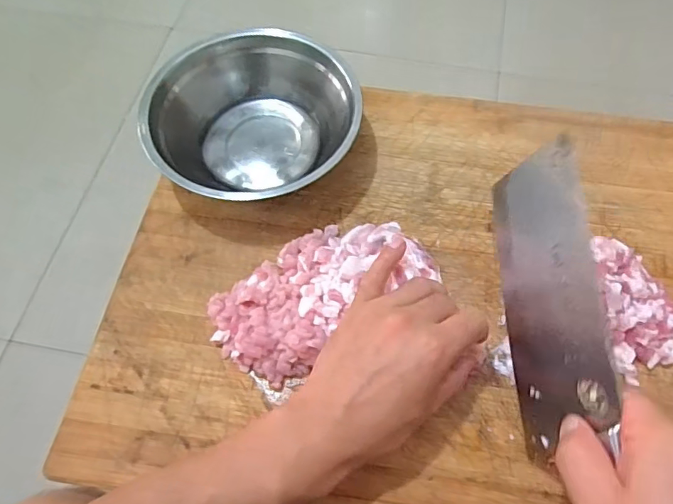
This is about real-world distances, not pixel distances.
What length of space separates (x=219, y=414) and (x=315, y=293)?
11.3cm

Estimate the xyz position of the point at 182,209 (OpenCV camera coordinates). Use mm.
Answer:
(-137, -38, 452)

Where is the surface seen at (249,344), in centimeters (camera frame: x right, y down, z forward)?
(-6.3, 6.8, 37.1)

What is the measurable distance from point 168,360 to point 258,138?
218 millimetres

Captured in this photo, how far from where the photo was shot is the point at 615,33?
4.050 feet

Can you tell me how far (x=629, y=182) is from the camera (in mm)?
435

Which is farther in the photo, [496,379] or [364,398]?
[496,379]

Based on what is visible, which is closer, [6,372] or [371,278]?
[371,278]

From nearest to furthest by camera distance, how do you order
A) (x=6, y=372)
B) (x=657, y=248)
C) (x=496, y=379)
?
(x=496, y=379) → (x=657, y=248) → (x=6, y=372)

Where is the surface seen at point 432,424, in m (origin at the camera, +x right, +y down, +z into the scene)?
(0.071, 0.127, 0.361)

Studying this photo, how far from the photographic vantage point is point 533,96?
132.8 cm

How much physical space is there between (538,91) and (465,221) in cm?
107.2

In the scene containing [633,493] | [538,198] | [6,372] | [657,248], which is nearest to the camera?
[633,493]

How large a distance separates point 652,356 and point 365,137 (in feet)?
1.002

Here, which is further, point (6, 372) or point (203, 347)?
point (6, 372)

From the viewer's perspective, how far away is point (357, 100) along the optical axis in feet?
1.404

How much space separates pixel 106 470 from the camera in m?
0.359

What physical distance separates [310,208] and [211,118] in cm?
13.2

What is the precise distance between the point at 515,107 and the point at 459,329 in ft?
0.930

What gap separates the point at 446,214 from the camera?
0.437 metres

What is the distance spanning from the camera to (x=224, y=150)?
473 millimetres

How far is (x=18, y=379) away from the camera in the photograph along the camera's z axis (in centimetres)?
89.4

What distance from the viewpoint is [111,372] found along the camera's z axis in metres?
0.388
